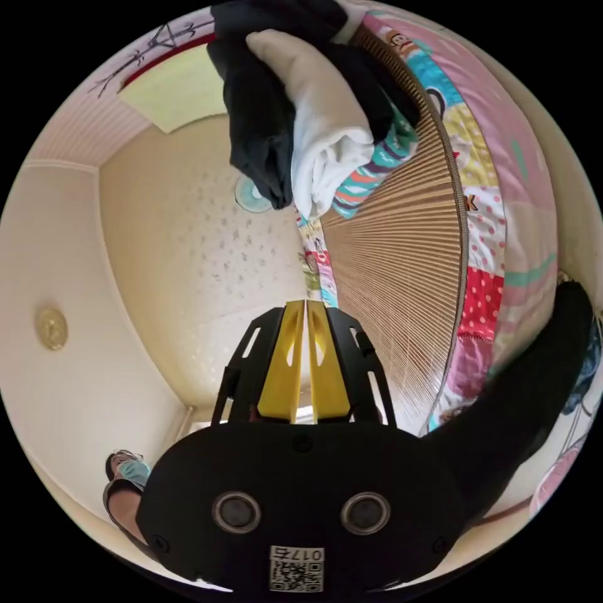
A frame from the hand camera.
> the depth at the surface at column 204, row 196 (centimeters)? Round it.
120
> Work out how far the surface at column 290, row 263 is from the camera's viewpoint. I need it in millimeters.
1492
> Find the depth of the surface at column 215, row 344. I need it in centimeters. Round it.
176
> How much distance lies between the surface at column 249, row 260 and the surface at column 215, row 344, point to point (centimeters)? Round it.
99
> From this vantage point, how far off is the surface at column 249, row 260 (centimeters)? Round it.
146
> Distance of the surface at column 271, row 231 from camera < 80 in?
Yes
